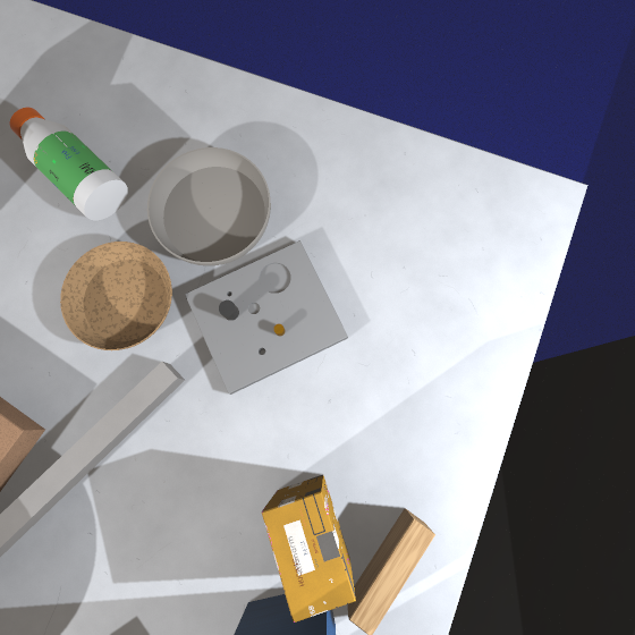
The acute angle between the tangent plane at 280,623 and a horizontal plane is 90°.
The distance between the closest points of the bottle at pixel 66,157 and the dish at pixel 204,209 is 27 mm.
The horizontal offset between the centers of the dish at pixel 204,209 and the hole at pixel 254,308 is 104 mm.
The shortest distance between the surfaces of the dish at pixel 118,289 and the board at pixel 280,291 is 11 mm.
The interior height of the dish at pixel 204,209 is 22 mm.
